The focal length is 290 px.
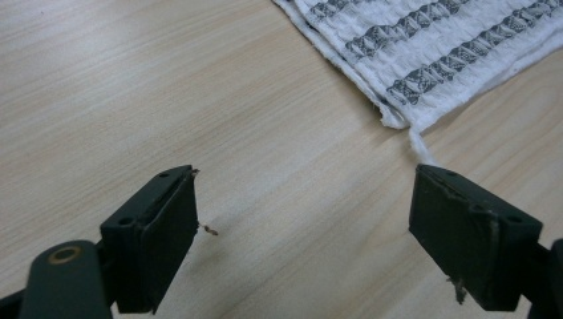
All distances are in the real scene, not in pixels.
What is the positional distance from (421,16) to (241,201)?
0.529 feet

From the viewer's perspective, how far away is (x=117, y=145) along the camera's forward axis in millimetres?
129

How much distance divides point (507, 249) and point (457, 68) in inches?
5.21

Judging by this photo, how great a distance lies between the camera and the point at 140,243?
0.06 meters

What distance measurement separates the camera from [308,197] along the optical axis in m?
0.12

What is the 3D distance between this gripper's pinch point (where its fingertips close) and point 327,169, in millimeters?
18

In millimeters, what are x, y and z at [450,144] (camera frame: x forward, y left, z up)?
(137, -81, 7)

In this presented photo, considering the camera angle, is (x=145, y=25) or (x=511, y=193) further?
(x=145, y=25)

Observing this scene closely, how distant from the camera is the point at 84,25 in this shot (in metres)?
0.16

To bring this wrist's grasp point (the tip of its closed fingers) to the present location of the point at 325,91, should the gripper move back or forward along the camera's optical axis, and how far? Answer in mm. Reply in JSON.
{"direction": "forward", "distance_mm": 35}

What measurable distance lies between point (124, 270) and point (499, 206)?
0.09m

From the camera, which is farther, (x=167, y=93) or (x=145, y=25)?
(x=145, y=25)

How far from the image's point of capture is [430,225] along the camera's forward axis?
0.275ft

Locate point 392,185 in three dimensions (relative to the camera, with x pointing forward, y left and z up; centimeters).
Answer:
(12.6, -4.8, -1.1)

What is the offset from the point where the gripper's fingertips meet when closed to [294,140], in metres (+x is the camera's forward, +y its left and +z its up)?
(0.021, 0.004, 0.017)

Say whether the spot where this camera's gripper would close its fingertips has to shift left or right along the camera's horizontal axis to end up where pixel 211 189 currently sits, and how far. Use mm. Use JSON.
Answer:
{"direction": "left", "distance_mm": 39}

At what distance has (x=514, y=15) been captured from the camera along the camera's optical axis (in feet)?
0.60

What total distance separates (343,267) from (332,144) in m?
0.05

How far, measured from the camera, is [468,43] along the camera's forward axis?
0.559 ft

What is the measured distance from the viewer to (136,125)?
0.13 metres

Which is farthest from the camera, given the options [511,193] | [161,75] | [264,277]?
[161,75]

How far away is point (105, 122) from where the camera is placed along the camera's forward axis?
0.440 feet

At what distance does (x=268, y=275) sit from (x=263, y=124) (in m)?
0.07

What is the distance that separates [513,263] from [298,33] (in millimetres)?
149

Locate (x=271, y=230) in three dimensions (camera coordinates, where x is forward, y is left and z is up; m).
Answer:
(0.114, 0.004, -0.028)

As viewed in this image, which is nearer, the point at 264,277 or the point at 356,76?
the point at 264,277

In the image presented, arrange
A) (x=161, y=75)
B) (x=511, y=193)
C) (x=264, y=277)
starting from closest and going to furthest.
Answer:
(x=264, y=277)
(x=511, y=193)
(x=161, y=75)
